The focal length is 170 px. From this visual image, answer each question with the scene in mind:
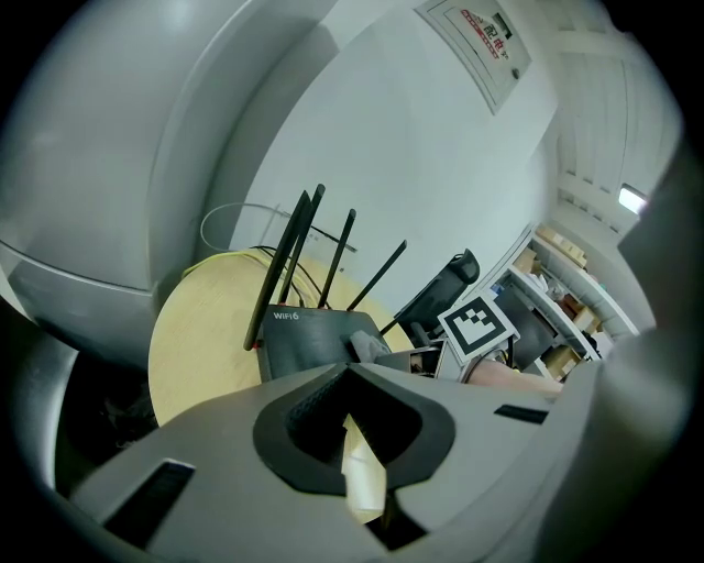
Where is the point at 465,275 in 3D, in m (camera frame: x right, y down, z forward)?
(0.855, -0.030, 1.078)

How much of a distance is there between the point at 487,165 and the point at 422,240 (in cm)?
49.4

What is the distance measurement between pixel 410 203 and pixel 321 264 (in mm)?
398

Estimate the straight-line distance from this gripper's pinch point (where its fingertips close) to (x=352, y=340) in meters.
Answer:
0.181

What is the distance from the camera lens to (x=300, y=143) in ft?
1.186

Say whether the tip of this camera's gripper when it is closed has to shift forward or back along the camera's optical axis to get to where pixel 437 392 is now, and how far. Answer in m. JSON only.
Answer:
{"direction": "back", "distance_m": 0.047}

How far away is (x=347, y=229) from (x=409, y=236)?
1.673 ft

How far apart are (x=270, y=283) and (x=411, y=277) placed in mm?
788

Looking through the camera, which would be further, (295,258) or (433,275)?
(433,275)

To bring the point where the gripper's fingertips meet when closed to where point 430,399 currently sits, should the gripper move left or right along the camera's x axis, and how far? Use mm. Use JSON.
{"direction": "right", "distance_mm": 26}

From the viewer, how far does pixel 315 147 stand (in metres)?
0.378

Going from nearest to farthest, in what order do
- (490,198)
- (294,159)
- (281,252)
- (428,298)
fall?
(281,252), (294,159), (490,198), (428,298)

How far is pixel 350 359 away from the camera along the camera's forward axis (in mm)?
257

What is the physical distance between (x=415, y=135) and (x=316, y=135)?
31.3 centimetres

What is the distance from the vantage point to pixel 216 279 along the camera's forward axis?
0.253m

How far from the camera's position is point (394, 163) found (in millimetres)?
460

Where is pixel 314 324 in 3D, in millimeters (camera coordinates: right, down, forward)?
(-58, 75, 267)

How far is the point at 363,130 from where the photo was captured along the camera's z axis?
0.376 metres

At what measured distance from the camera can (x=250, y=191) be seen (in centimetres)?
40.2

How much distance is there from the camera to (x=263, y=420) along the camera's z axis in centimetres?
4.5

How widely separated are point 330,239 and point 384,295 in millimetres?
444

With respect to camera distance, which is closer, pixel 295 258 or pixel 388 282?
pixel 295 258

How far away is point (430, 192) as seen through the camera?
564 millimetres

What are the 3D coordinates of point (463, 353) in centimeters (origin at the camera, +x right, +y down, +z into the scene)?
(11.9, 7.7, 14.6)

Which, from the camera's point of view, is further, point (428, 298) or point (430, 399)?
point (428, 298)

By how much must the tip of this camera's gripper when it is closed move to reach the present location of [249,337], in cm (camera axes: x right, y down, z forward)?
(-13.1, 1.8, 7.2)

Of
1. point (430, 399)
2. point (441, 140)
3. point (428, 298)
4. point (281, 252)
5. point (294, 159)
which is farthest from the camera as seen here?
point (428, 298)
